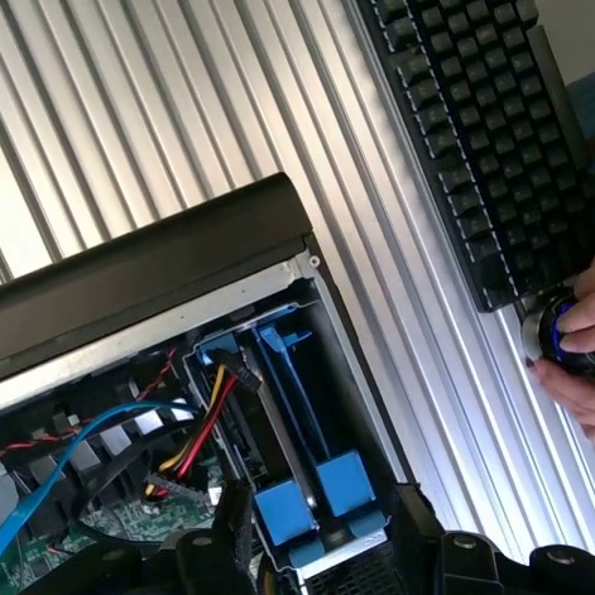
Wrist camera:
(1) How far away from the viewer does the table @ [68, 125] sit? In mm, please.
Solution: 371 mm
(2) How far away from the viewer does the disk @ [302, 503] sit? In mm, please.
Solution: 234 mm
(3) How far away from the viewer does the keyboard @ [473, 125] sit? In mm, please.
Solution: 370 mm
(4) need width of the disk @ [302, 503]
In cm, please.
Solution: 2.2 cm
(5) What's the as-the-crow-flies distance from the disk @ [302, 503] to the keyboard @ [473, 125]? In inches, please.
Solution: 11.8 in
